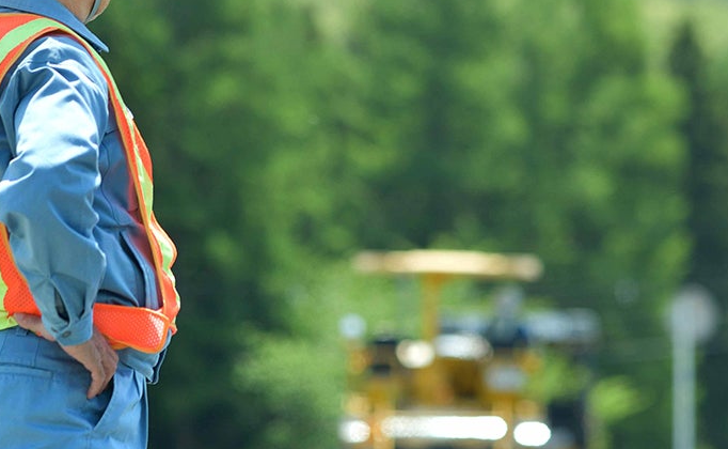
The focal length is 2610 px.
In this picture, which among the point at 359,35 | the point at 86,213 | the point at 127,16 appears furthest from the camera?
the point at 359,35

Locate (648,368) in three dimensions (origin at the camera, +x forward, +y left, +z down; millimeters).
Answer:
(77606, -8462, 4270)

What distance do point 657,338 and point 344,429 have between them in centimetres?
4245

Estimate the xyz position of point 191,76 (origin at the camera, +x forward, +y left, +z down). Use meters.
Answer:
(61.52, 4.06, -3.48)

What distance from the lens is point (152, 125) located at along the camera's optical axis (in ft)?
203

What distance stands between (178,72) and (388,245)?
40.6ft

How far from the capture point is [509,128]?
2805 inches

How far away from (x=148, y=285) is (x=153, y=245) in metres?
0.08

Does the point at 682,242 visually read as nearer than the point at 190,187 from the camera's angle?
No

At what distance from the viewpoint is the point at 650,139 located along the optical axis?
7492 centimetres

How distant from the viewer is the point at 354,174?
7154cm

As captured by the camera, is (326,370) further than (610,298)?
No

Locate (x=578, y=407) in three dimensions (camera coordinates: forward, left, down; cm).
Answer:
(3779, -310, 265)

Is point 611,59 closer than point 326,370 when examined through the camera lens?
No

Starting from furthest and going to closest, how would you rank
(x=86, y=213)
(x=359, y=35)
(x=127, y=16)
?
(x=359, y=35) → (x=127, y=16) → (x=86, y=213)

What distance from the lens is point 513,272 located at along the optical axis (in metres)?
39.8

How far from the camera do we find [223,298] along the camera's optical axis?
64.0m

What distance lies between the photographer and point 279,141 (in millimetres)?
62929

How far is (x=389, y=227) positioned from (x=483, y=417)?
128 feet

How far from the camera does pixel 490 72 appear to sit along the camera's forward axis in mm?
70588

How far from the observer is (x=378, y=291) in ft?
222

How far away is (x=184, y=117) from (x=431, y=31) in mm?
11164

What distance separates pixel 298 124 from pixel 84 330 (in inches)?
2280
